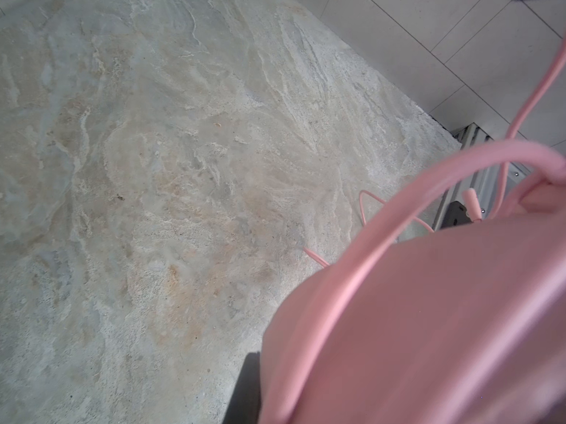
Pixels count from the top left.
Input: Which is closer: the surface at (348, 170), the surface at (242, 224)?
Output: The surface at (242, 224), by the look of it.
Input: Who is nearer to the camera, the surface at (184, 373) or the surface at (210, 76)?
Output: The surface at (184, 373) sits closer.
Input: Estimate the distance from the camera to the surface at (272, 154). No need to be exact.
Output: That's 405 mm.
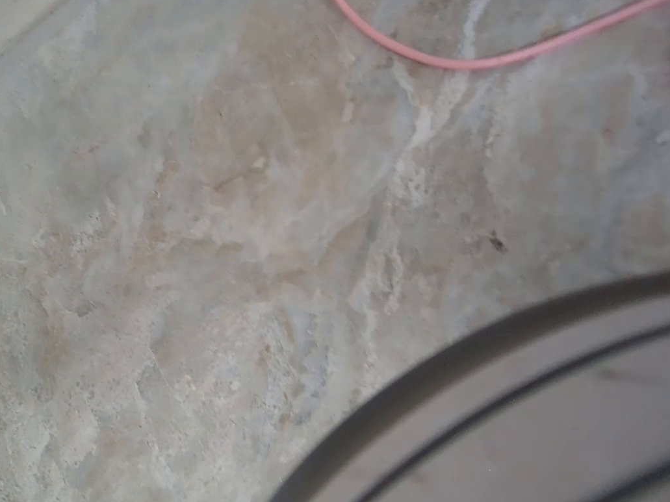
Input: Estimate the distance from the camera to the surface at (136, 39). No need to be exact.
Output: That's 288 mm.
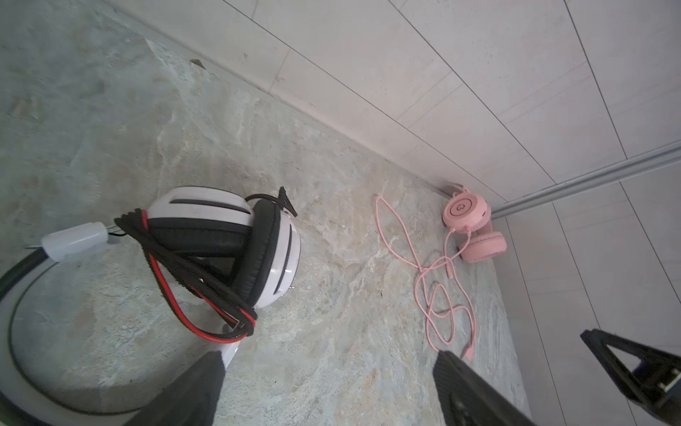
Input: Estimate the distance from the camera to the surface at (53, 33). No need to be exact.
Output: That's 249 mm.
